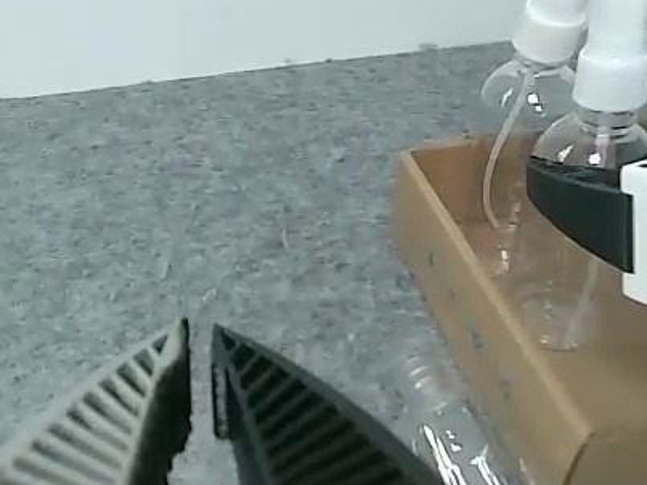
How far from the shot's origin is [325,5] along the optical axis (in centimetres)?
57.4

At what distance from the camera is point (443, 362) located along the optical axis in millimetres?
359

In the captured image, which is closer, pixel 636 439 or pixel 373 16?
pixel 636 439

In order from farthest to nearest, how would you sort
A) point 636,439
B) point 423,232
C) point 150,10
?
point 150,10 > point 423,232 > point 636,439

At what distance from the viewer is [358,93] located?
543 mm

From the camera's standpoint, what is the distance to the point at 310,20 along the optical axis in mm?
580

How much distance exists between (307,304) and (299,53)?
0.28 meters

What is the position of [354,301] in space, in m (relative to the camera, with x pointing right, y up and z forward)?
(0.016, -0.031, 0.389)

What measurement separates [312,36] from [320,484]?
536 mm

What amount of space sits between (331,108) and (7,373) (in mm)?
291

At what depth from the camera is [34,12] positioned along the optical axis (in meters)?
0.53

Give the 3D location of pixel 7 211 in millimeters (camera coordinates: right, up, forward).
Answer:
(-195, 19, 433)

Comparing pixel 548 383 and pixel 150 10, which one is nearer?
pixel 548 383

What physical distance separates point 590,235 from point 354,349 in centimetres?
14.2

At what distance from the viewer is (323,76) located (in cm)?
56.1

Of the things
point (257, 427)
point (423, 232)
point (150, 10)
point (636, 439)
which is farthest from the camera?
point (150, 10)

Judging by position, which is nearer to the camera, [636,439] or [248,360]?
[248,360]

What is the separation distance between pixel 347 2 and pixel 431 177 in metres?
0.24

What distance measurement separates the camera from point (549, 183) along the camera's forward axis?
0.27 metres

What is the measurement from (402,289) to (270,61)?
0.908 feet

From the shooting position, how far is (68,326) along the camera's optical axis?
1.209ft

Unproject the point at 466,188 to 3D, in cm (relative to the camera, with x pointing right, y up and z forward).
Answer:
(7.8, 2.9, 40.2)

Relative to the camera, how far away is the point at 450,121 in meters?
0.52
